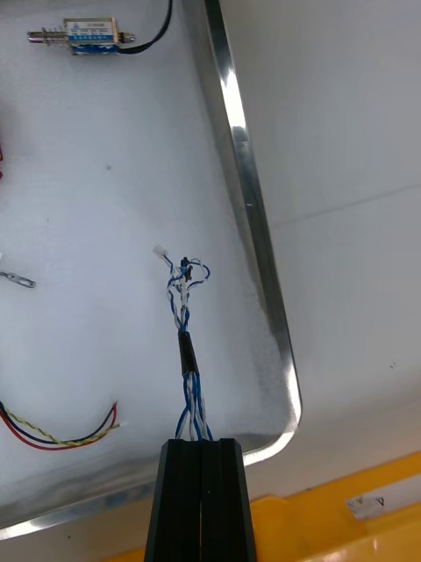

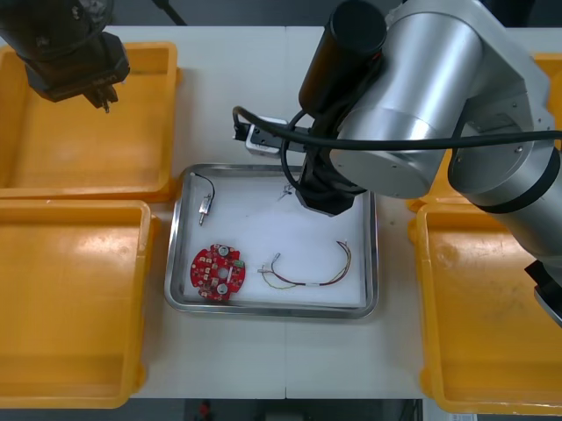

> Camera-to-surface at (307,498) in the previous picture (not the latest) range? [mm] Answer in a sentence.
The distance from the camera to the surface at (307,498) in the previous picture (not the latest) is 289 mm.
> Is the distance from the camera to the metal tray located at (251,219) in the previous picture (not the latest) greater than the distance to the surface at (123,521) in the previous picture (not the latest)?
No
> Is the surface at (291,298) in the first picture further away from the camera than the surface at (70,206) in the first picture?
Yes
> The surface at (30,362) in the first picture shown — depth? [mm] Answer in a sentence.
Looking through the camera, the surface at (30,362) in the first picture shown is about 240 mm away.
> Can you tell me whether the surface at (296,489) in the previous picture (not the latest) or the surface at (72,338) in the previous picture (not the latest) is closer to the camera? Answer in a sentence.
When the surface at (296,489) in the previous picture (not the latest) and the surface at (72,338) in the previous picture (not the latest) are compared by distance to the camera, the closer is the surface at (72,338) in the previous picture (not the latest).
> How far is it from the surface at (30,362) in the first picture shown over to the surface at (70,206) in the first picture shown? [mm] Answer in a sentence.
The real-world distance between the surface at (30,362) in the first picture shown and the surface at (70,206) in the first picture shown is approximately 112 mm.
